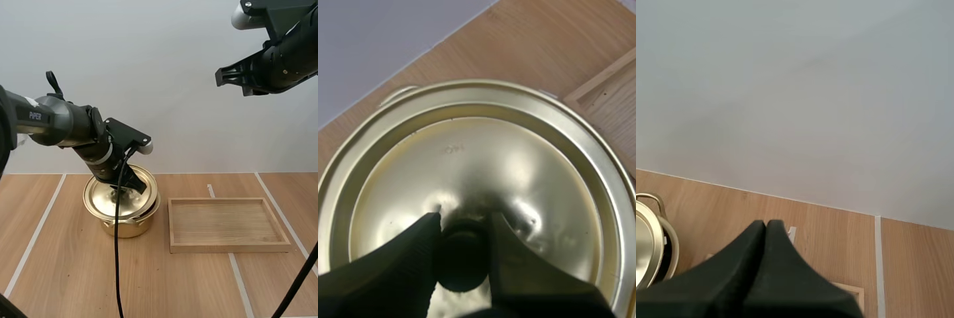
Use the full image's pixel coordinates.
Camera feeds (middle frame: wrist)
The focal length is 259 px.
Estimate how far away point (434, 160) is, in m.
0.141
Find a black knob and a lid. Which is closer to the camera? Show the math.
Black knob: pixel (462, 258), depth ≈ 10.9 cm
Lid: pixel (500, 159), depth ≈ 13.9 cm
Depths: 10.9 < 13.9
Closer: black knob
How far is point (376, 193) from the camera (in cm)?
14.1
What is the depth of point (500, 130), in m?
0.140
